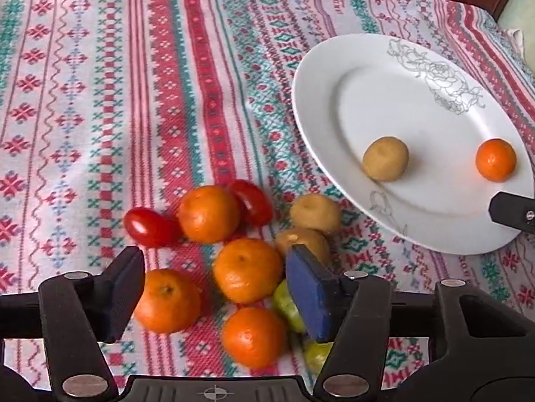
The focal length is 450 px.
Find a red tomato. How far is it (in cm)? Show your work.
Pixel: (154, 230)
Opposite edges: (123, 217), (177, 240)
Apparent size = √((177 - 123)² + (240 - 217)²) = 59 px
True size ≈ 3.1 cm
Depth = focal length × true size / apparent size = 450 × 3.1 / 59 = 23.6 cm
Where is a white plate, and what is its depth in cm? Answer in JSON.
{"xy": [363, 88], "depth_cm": 33.0}
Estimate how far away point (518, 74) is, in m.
0.392
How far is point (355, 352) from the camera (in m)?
0.070
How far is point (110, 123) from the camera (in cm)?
27.5
